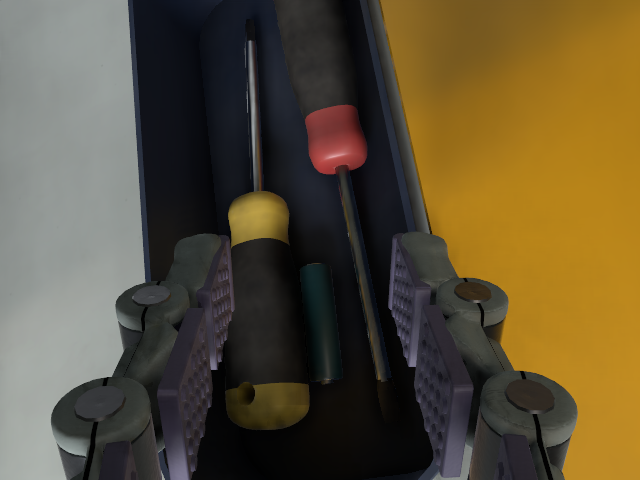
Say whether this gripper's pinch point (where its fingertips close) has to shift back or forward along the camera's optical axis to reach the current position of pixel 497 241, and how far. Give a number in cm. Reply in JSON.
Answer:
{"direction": "forward", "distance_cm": 3.8}

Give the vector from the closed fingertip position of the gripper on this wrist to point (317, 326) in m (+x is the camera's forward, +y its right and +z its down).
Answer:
(0.102, 0.001, 0.020)

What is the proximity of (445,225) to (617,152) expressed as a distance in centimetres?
5.3

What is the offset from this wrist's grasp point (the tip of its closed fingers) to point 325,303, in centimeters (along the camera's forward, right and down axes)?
(10.5, 0.4, 1.1)

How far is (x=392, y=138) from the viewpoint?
0.665 feet

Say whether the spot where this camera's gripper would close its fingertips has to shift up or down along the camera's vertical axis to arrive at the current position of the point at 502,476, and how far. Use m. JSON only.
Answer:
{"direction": "down", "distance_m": 0.018}

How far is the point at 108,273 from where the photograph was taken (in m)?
0.31

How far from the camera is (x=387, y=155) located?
26.5 centimetres

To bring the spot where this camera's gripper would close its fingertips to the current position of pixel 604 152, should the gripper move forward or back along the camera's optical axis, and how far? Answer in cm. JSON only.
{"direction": "forward", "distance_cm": 2.5}

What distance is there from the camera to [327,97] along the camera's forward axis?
0.25 meters

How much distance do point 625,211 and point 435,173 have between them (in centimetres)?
5.8

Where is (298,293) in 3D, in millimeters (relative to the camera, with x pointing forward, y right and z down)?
(250, -9, 23)

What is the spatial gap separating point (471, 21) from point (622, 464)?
0.464ft

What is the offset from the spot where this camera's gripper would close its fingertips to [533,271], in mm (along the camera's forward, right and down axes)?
(30, 64, -7)

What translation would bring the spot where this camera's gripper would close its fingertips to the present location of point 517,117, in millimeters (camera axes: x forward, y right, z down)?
(41, 63, -54)

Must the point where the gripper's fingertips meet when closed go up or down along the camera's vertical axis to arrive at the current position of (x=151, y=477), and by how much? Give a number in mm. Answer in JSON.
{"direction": "down", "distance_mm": 23}

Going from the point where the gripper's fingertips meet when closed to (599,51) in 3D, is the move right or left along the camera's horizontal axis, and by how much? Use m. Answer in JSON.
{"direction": "right", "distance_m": 0.084}

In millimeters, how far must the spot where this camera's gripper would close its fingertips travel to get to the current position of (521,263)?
70

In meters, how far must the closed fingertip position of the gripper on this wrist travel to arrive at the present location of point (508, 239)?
0.07

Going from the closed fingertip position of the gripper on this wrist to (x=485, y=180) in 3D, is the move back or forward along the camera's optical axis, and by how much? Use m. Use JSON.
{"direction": "forward", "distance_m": 0.043}
